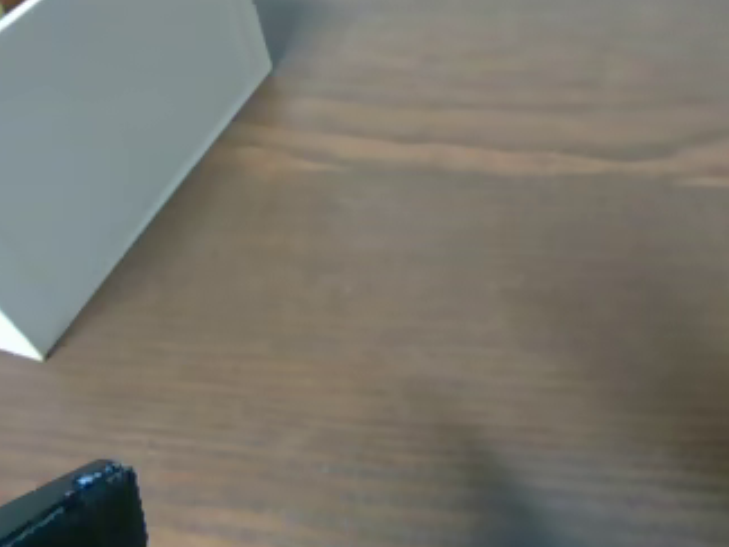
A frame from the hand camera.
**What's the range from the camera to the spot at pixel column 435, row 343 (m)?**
~0.261 meters

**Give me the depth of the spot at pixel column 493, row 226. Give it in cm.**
~29.1 centimeters

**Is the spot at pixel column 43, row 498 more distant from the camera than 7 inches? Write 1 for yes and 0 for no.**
0

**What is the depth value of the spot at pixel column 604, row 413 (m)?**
~0.232 meters

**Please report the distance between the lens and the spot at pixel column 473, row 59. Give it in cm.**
~36.5 centimeters

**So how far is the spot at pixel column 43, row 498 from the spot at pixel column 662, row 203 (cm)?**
~25.8 centimeters

